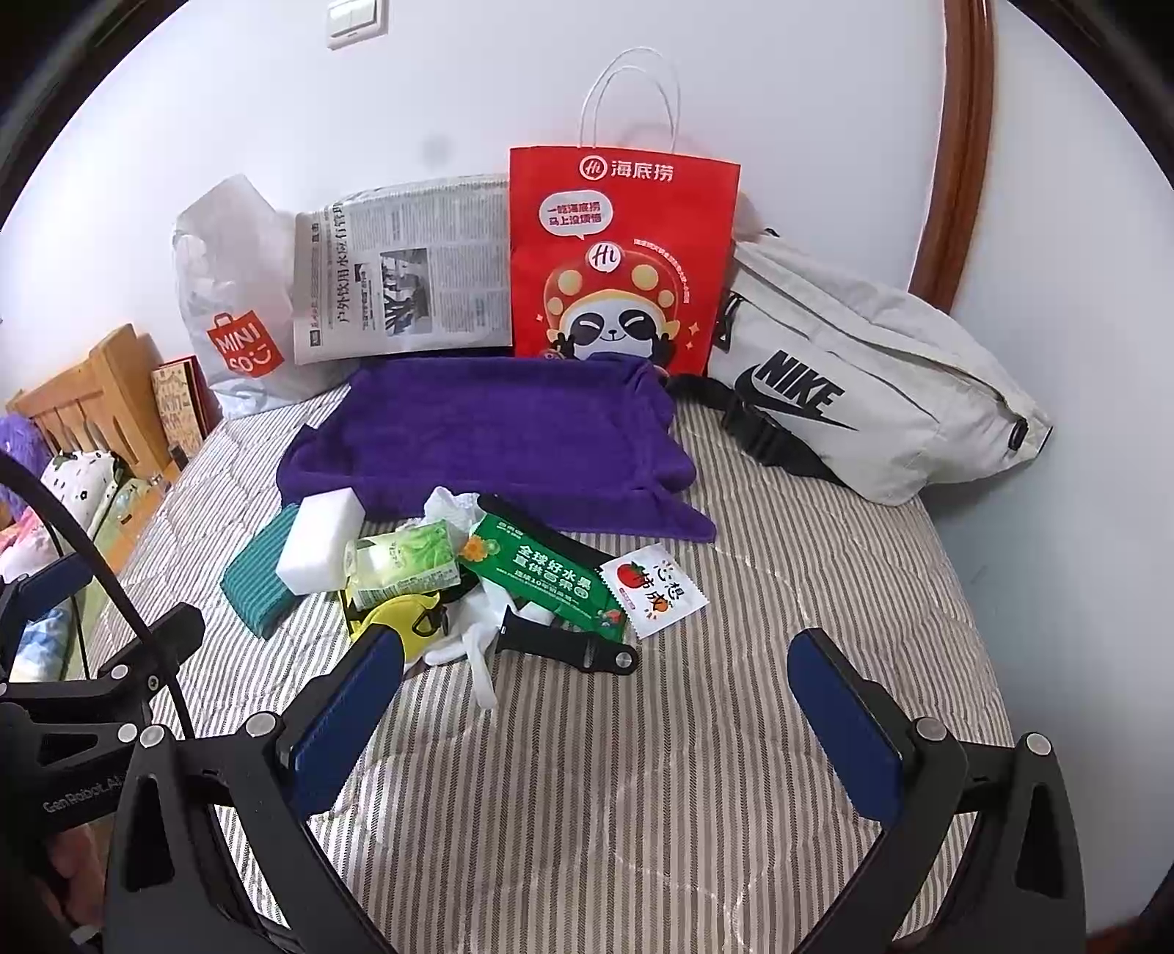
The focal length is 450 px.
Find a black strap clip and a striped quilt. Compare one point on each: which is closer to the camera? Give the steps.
Black strap clip: pixel (566, 646), depth ≈ 28.8 cm
Striped quilt: pixel (661, 771), depth ≈ 23.5 cm
Compare the depths: 23.5 < 28.8
Answer: striped quilt
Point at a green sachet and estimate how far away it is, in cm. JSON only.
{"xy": [547, 569], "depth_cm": 31.6}
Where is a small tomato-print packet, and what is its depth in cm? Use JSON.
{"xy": [654, 591], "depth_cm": 32.3}
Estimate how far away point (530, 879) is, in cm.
18.3
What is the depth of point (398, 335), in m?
0.48
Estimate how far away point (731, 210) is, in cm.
37.3
